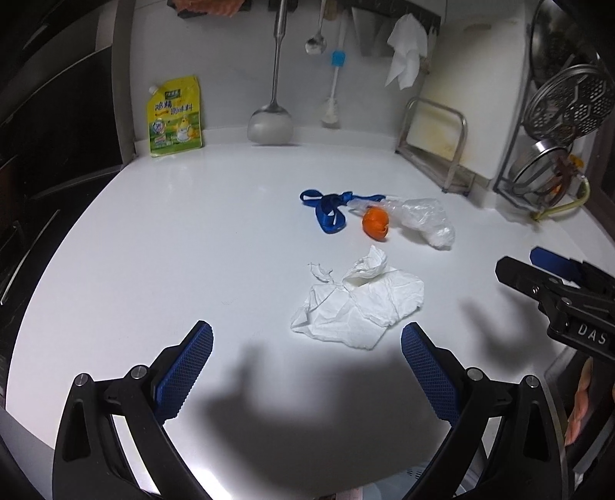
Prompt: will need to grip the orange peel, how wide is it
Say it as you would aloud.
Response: three centimetres

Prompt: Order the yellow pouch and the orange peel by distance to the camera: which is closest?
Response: the orange peel

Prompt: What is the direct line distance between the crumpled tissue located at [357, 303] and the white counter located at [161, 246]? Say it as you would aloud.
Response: twenty centimetres

